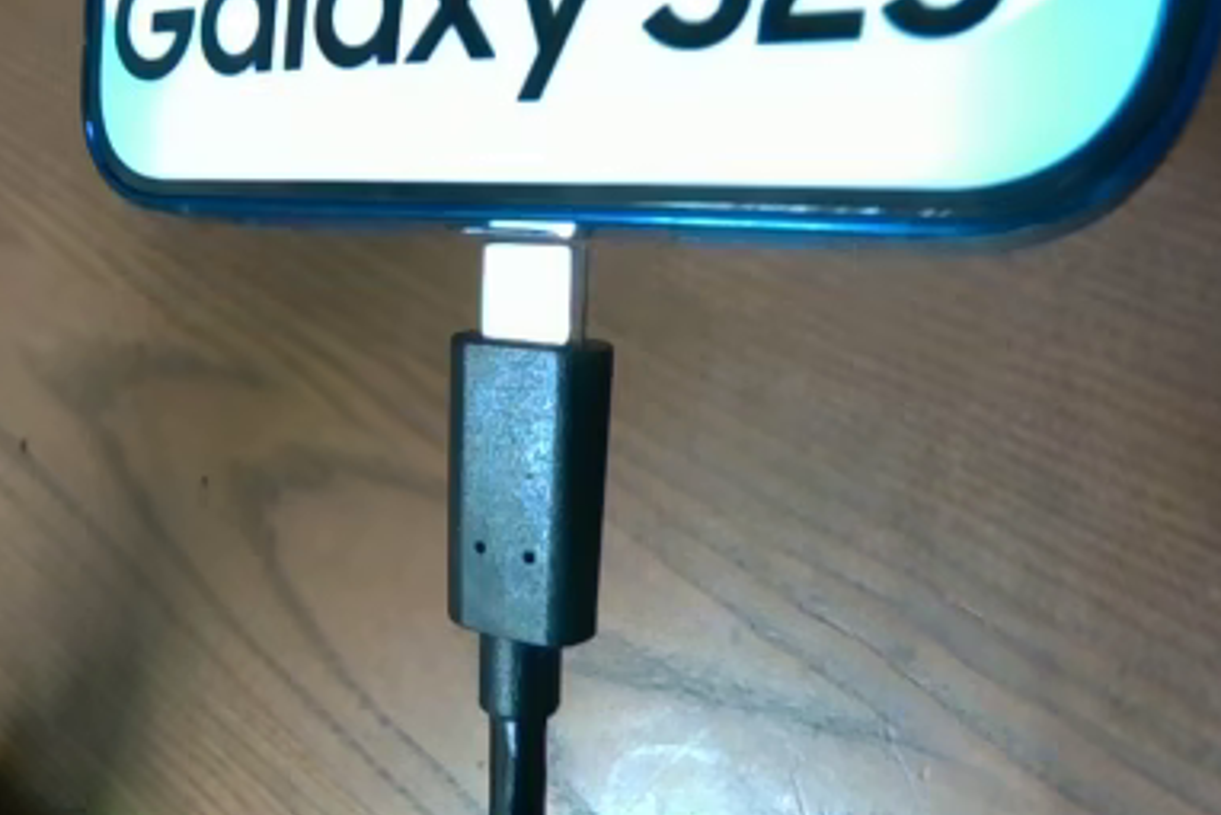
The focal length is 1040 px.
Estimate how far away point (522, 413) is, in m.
0.076
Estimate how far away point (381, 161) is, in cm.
6.6
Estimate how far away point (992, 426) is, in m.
0.228
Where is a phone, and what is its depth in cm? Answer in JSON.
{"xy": [867, 116], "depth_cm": 5.3}
